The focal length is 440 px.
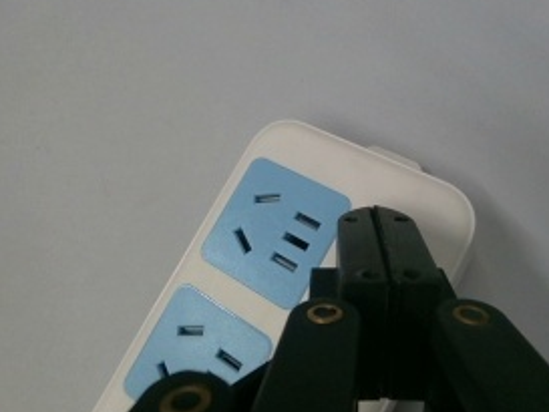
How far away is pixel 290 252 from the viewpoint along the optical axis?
118 millimetres

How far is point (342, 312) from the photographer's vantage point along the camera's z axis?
67 millimetres

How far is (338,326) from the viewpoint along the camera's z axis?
0.064m

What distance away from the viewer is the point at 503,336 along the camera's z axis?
0.059m

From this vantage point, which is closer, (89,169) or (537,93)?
(537,93)

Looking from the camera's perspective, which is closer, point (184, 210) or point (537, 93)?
point (537, 93)

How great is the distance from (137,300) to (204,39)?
0.112 meters

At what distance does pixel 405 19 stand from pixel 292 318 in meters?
0.133

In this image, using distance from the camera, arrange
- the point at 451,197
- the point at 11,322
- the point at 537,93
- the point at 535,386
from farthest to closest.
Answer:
the point at 11,322 > the point at 537,93 > the point at 451,197 > the point at 535,386

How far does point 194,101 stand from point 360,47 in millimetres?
71

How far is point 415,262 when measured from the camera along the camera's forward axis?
0.074m

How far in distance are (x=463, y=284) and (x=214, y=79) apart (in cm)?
12.6

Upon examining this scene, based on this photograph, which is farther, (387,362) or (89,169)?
(89,169)

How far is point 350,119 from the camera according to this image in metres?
0.155

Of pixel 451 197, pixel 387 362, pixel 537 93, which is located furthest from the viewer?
pixel 537 93

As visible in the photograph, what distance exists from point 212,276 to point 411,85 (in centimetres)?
9.3

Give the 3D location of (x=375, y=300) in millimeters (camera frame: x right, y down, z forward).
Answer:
(17, 16, 70)

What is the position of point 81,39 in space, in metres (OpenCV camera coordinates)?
(-0.093, -0.081, 0.225)

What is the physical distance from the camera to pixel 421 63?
0.151 meters

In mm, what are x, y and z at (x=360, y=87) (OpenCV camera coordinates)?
(32, -43, 157)

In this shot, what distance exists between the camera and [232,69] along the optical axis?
7.19 inches

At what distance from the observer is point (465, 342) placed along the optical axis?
0.058m

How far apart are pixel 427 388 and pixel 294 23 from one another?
0.151 metres
